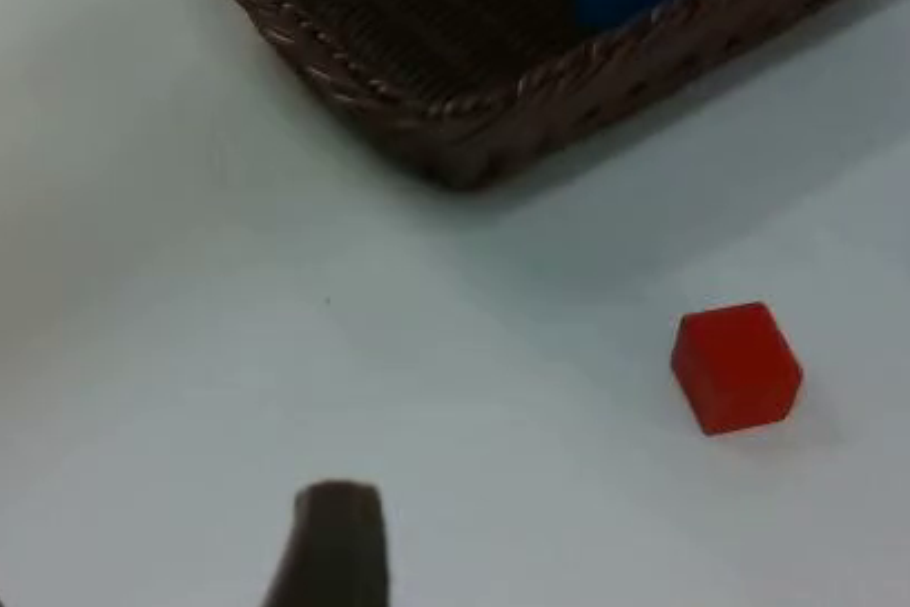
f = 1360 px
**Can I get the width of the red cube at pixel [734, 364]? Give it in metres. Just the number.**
0.038

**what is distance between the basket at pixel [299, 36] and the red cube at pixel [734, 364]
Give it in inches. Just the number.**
7.4

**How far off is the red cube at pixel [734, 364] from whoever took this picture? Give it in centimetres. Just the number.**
43.2

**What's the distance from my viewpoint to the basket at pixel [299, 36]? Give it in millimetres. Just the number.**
494

